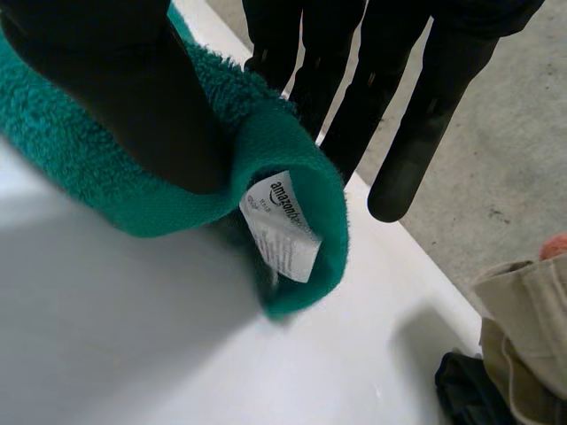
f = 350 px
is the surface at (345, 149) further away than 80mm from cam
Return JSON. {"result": true}
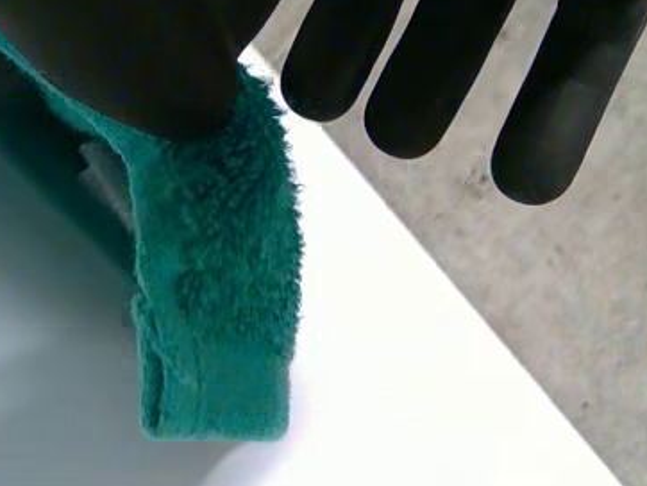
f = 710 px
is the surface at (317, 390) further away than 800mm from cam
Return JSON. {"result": false}
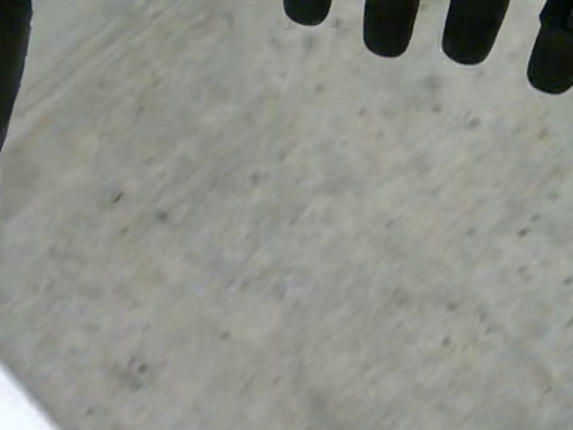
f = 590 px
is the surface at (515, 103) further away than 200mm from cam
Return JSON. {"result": true}
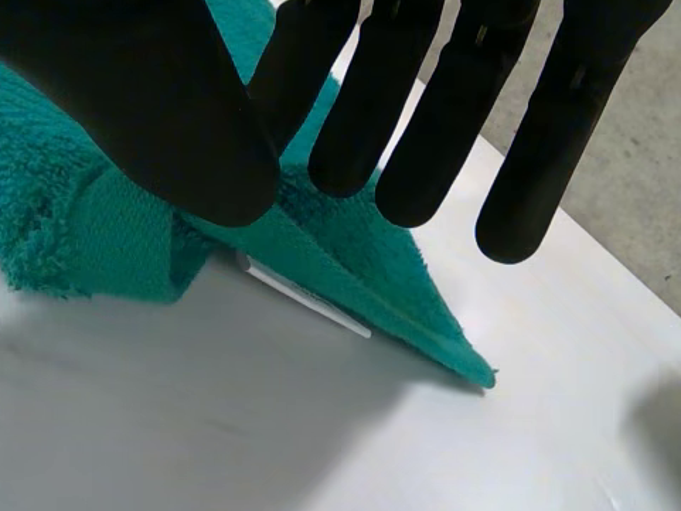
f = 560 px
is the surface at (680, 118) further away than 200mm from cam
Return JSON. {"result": true}
